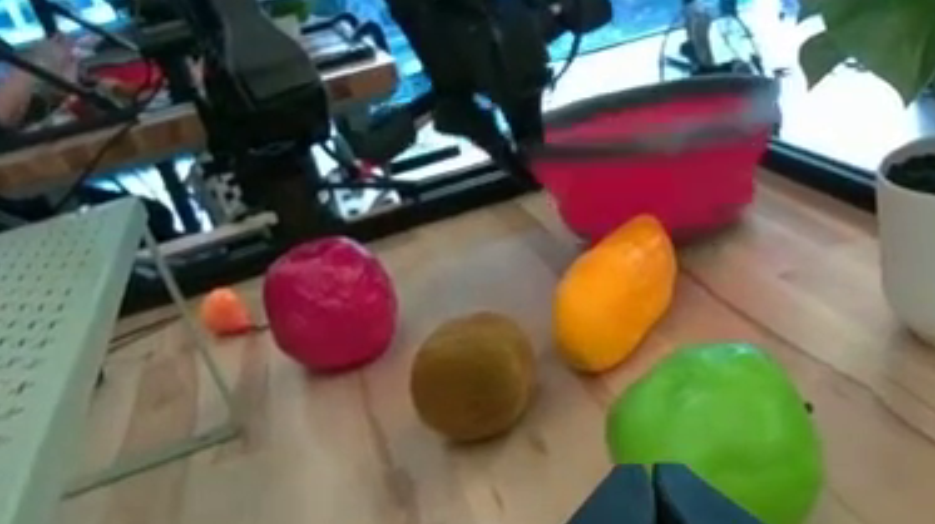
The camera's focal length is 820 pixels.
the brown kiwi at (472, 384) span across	58 mm
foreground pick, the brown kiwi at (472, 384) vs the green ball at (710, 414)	the green ball
